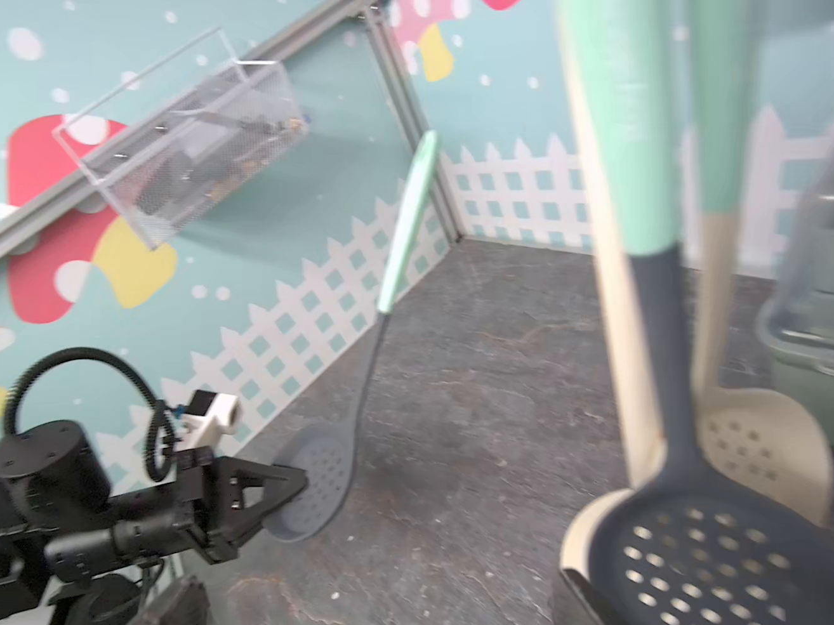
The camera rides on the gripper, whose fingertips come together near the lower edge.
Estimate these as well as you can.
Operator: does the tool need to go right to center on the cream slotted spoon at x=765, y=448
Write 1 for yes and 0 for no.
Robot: 1
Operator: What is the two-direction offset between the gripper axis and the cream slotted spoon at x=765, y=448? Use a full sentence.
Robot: Aligning the claw with the cream slotted spoon at x=765, y=448 in the gripper's frame takes 21.8 centimetres right and 5.7 centimetres down.
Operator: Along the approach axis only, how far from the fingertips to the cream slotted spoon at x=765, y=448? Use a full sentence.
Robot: To be level with the cream slotted spoon at x=765, y=448, the gripper must still advance 13.5 centimetres.
